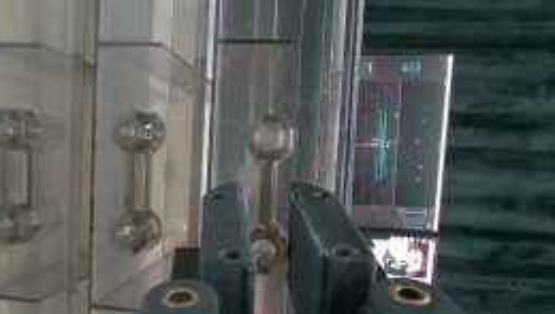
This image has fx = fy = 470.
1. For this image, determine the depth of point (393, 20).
176.0 cm
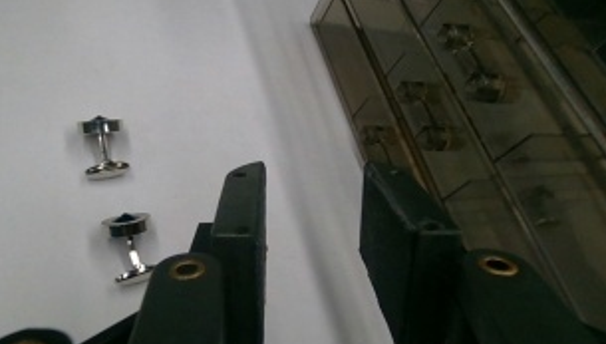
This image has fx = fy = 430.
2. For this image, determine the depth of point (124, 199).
17.5 cm
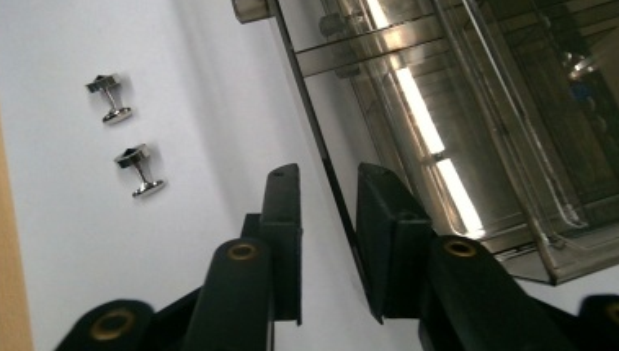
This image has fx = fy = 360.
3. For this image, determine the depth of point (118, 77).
20.1 cm
